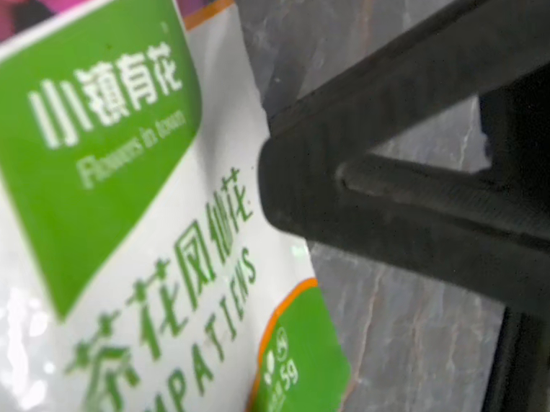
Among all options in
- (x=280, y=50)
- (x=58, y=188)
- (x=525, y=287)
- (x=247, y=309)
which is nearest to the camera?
(x=58, y=188)

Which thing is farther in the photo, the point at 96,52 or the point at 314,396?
the point at 314,396

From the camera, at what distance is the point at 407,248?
0.088 m

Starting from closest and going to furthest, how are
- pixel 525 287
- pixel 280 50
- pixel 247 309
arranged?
1. pixel 525 287
2. pixel 247 309
3. pixel 280 50

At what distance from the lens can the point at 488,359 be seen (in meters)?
0.243

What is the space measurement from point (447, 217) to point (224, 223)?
0.041 m

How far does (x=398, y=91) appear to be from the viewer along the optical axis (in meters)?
0.081

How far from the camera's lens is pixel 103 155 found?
69mm

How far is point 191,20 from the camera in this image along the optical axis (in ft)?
0.318

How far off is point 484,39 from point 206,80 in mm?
52

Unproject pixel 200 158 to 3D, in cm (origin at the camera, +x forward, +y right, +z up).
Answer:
(9.5, -1.5, 0.9)

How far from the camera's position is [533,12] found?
0.237ft

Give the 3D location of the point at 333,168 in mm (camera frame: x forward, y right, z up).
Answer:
(87, 9, 6)

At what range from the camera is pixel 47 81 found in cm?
6.1

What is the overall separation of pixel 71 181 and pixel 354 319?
0.121 metres

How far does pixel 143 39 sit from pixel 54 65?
0.021m

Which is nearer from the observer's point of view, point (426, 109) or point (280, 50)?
point (426, 109)

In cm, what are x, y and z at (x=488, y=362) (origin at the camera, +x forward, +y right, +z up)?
(24.3, 9.3, -6.4)

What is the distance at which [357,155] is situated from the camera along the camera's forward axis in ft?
0.280

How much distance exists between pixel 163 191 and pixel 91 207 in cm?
1.7

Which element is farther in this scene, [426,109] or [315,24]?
[315,24]

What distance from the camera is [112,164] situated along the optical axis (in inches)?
2.79

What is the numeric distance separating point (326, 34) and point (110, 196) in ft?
0.341
